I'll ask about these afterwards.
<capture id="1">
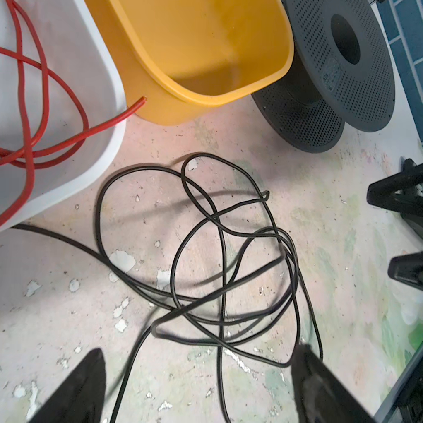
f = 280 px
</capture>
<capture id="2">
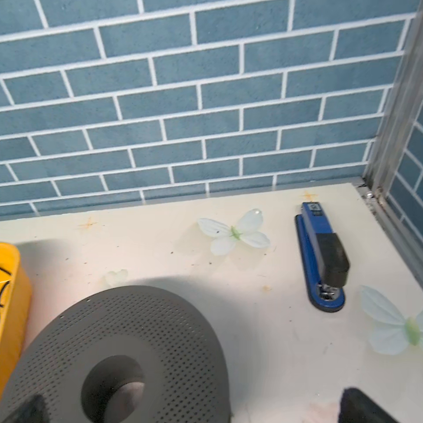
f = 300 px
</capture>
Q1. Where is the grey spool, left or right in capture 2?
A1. Left.

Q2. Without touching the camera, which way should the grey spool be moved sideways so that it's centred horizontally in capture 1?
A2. Left.

